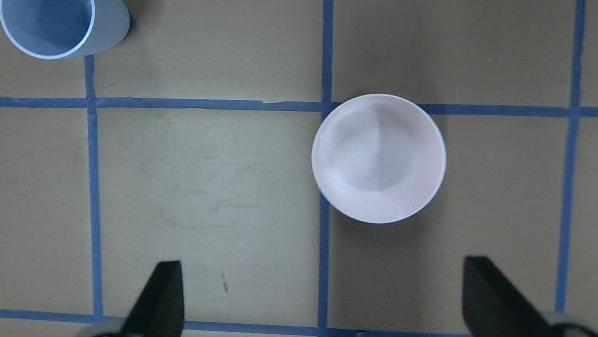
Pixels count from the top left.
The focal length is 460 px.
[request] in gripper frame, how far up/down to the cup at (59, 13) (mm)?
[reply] 112 millimetres up
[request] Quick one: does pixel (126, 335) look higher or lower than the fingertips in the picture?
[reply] lower
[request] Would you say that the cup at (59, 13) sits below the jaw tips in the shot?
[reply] no
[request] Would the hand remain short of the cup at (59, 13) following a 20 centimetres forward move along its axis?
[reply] yes
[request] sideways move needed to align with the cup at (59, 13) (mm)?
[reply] 228 millimetres to the left
